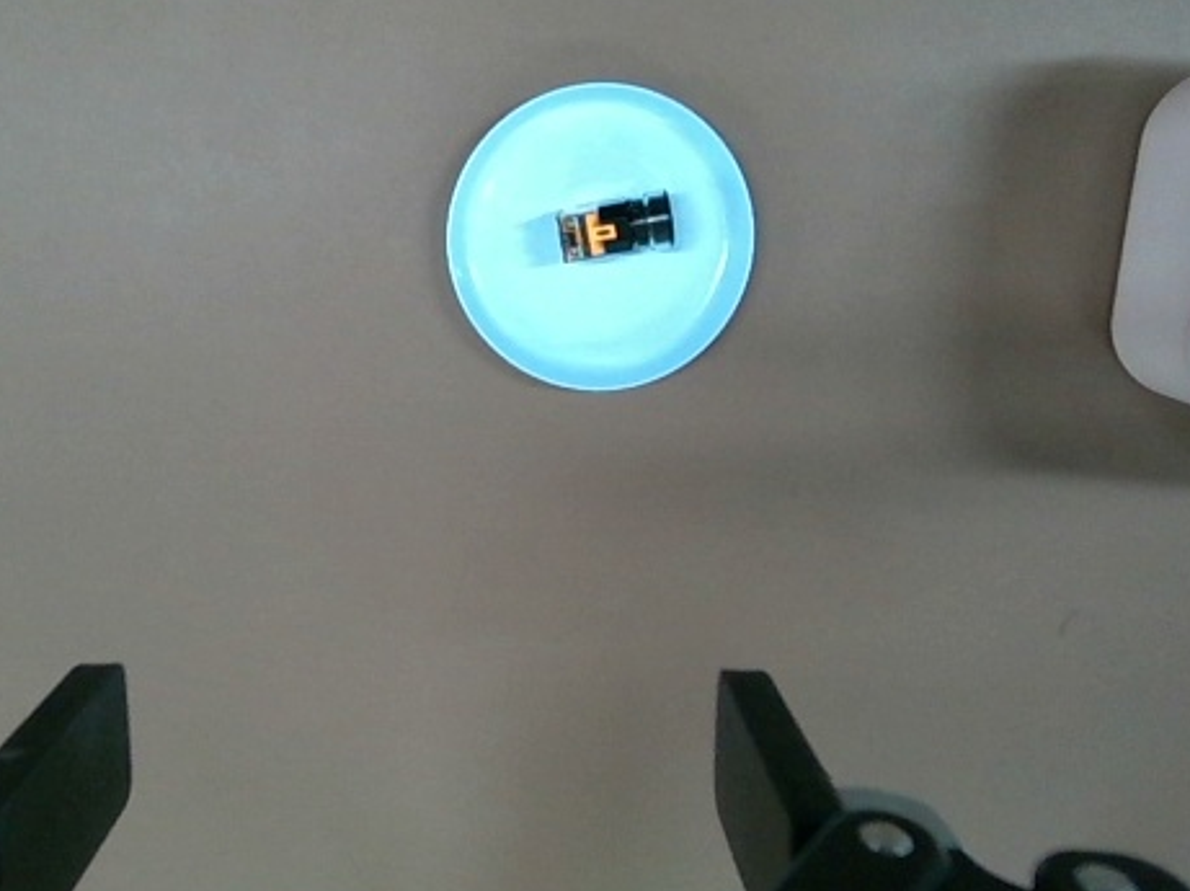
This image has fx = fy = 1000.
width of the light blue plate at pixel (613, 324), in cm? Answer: I'd say 18.7 cm.
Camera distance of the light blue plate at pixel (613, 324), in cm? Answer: Approximately 62.5 cm.
